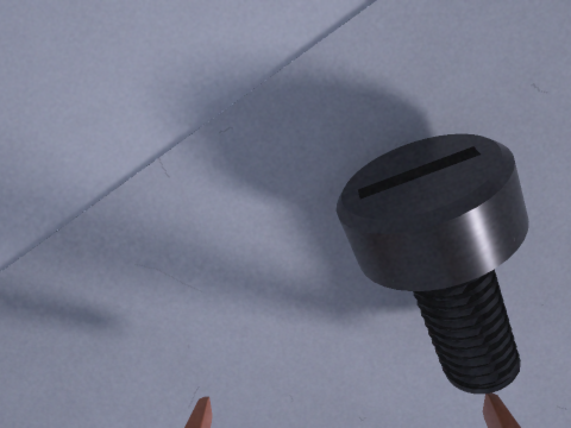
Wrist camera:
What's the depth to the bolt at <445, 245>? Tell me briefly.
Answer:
About 9.0 cm from the camera.
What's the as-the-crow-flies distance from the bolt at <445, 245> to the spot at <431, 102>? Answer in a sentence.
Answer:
The distance is about 4.2 cm.
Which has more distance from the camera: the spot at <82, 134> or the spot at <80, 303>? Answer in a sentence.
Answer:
That would be the spot at <80, 303>.
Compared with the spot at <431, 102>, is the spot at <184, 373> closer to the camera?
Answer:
No
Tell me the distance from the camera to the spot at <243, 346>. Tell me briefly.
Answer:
15.2 cm.
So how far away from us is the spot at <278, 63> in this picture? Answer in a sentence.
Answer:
That's 11.4 cm.
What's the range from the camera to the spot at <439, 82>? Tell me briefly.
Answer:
11.4 cm from the camera.
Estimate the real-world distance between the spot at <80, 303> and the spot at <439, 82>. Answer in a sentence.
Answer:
It's about 11.6 cm.
